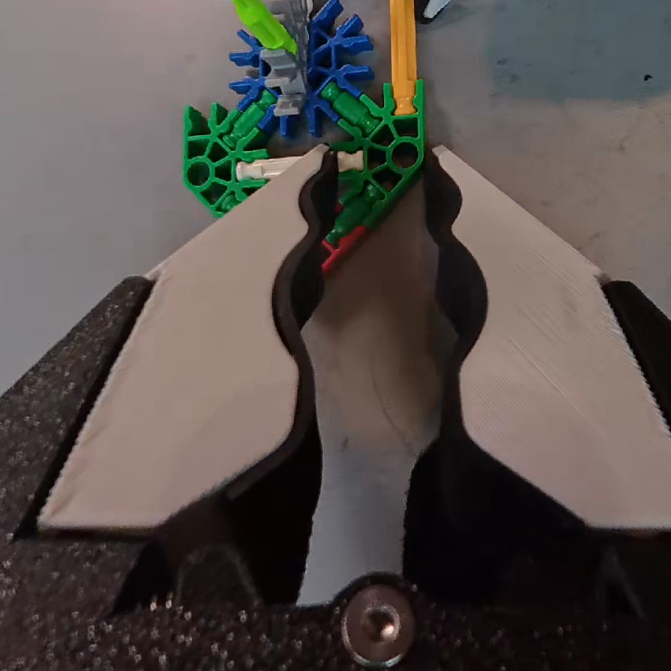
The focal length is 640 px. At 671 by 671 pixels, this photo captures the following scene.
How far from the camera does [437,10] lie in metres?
0.14

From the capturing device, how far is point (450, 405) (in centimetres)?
7.9

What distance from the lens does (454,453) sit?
0.08 metres

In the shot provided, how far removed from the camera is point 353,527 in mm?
160

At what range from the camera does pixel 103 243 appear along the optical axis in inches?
7.05

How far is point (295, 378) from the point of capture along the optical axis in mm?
82

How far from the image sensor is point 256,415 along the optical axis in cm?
7.9

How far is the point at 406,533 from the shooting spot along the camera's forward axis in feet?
0.51

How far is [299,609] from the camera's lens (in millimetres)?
59
